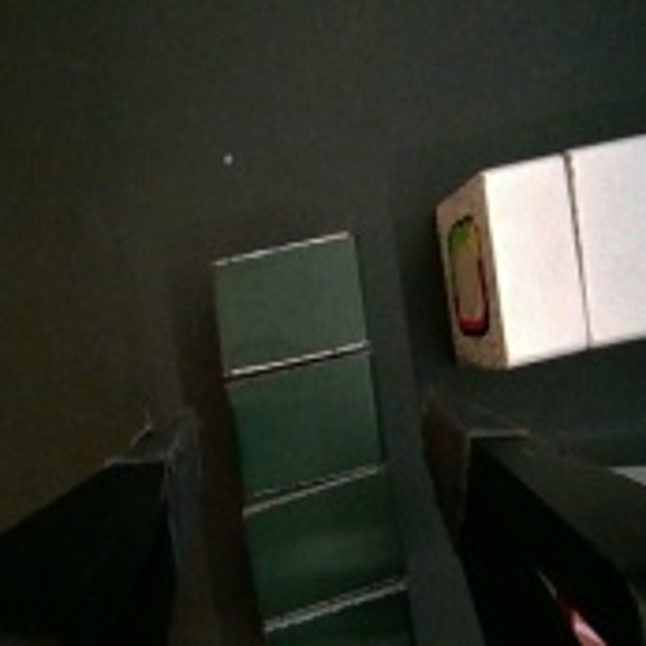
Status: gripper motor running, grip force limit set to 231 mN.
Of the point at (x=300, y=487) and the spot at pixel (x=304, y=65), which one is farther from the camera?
The spot at pixel (x=304, y=65).
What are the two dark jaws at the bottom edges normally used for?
Gripping and picking up objects
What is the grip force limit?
The grip force limit is set to 231 mN.
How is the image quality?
The image is dim, grainy and a little blurry.
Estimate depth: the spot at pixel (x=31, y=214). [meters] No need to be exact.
0.18 metres.
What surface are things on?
A plain dark surface
